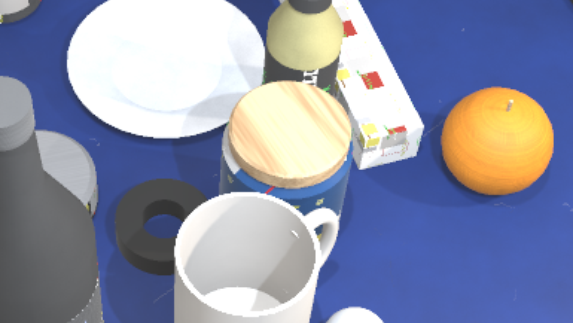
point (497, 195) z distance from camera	35.8 inches
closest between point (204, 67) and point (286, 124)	Point (286, 124)
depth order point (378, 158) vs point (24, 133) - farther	Point (378, 158)
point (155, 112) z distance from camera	36.3 inches
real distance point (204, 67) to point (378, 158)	6.0 inches
